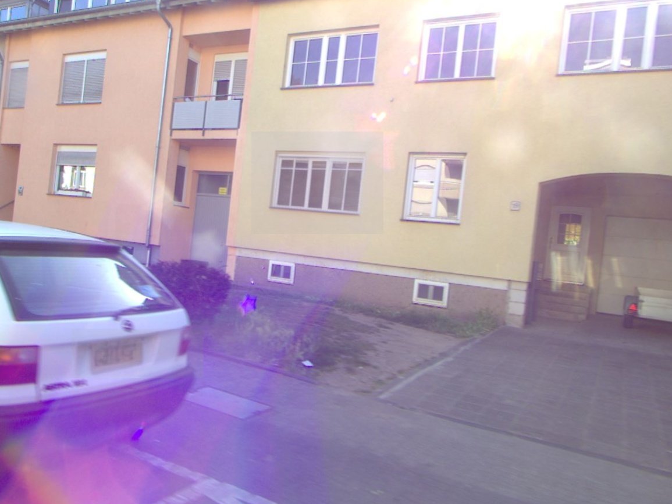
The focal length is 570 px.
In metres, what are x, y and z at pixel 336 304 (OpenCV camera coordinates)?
(-0.02, 1.12, 12.86)

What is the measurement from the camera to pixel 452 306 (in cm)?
1315

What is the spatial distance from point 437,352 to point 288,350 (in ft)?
10.1

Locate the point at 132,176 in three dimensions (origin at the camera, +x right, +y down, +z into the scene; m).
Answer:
(-6.32, -2.26, 17.24)

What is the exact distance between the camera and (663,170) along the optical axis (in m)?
11.5

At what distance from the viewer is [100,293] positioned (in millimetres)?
3739

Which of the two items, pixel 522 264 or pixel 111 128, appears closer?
pixel 522 264

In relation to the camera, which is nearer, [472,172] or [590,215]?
[472,172]

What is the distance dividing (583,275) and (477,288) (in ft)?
18.9

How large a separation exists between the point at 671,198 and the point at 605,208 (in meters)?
1.51

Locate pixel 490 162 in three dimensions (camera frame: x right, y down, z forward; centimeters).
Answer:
(326, -185, 1281)

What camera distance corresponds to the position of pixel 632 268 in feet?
55.5

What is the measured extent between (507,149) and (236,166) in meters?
6.97

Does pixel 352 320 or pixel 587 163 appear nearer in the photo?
pixel 352 320

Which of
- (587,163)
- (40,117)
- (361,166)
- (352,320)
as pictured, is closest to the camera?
(352,320)

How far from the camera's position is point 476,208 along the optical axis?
507 inches

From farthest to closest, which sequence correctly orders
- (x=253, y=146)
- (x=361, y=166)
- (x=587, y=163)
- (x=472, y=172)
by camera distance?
(x=253, y=146)
(x=361, y=166)
(x=472, y=172)
(x=587, y=163)

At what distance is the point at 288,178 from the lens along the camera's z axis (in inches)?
679

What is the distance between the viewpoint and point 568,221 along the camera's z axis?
2031 centimetres

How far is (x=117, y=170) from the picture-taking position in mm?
17511

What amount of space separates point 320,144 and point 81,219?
891cm

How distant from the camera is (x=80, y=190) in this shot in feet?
61.1

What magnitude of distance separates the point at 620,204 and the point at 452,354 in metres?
10.2
